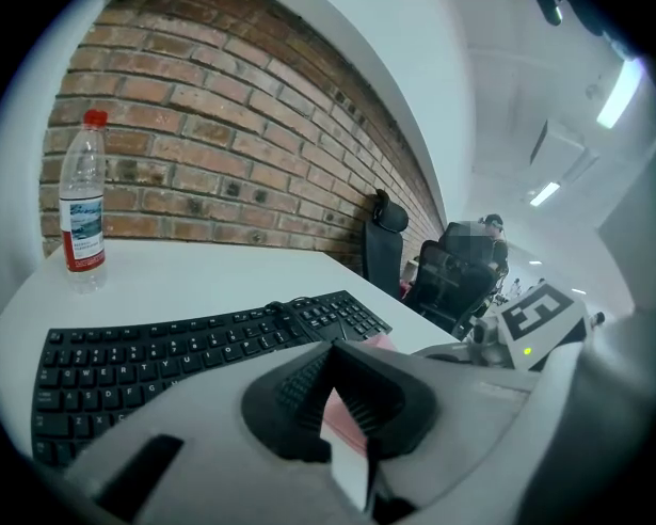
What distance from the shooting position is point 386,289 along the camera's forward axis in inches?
29.50

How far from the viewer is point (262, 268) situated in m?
0.361

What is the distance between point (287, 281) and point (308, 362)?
279mm

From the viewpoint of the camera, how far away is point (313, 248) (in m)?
0.642

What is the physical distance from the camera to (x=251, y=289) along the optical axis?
269mm

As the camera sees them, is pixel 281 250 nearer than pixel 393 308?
No

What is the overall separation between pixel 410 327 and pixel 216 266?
1.466 feet

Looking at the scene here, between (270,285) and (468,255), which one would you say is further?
(468,255)

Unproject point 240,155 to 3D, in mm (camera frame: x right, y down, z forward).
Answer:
(-216, -267, 328)

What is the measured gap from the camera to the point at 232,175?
0.339 meters

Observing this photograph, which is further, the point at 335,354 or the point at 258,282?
the point at 258,282

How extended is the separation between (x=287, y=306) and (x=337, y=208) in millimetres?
513

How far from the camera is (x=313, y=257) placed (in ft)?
1.866

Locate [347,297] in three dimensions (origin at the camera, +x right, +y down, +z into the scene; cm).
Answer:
(3.8, 6.9, 31.5)

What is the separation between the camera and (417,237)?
1.580 metres

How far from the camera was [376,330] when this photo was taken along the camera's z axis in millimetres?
248

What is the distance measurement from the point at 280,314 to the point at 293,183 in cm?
41.1

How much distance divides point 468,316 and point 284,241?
48.84 inches

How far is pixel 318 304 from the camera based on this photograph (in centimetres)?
25.5

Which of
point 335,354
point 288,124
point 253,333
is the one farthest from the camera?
point 288,124

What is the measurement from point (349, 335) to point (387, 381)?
0.539 ft

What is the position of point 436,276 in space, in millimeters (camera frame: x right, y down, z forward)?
(729, 95, 956)

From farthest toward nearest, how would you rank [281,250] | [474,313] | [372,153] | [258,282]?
[474,313], [372,153], [281,250], [258,282]
